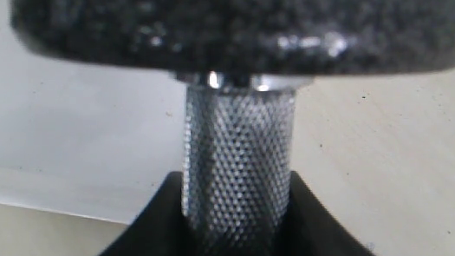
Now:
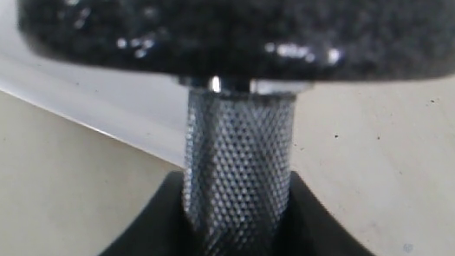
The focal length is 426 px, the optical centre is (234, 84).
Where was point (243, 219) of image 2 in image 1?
moved
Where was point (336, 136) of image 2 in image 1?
hidden
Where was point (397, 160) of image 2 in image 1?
[342, 162]
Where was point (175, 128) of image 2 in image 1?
[123, 187]
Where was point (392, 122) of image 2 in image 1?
[330, 127]
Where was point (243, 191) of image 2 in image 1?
moved
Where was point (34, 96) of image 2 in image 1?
out of view
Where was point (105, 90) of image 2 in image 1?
[47, 167]
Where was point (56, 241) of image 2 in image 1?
out of view
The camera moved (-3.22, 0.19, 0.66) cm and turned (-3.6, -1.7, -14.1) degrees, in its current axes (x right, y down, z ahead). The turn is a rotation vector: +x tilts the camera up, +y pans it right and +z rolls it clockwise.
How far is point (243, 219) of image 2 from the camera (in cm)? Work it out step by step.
Same point in image 1: it moved, so can't triangulate
Depth ~ 8.9 cm
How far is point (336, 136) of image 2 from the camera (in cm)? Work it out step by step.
Same point in image 1: hidden, so can't triangulate
Depth ~ 24.1 cm
